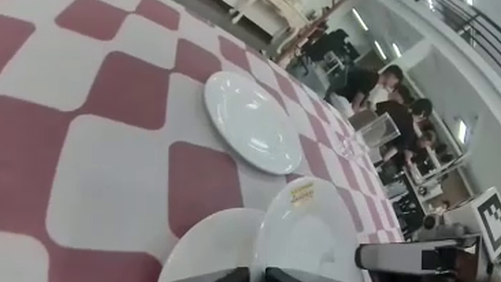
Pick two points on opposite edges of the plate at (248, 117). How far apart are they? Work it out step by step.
Physical size ≈ 15.1 cm
Edges: (209, 79), (296, 166)
Size in the image = √((296 - 209)² + (166 - 79)²) = 123 px
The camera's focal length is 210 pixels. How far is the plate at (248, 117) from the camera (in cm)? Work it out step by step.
Distance = focal length · physical size / size in the image = 210 · 15.1 / 123 = 25.8 cm
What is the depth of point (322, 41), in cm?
365.4
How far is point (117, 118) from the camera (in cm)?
13.7
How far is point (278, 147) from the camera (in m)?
0.271
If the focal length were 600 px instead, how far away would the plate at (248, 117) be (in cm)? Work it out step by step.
Distance = focal length · physical size / size in the image = 600 · 15.1 / 123 = 73.7 cm
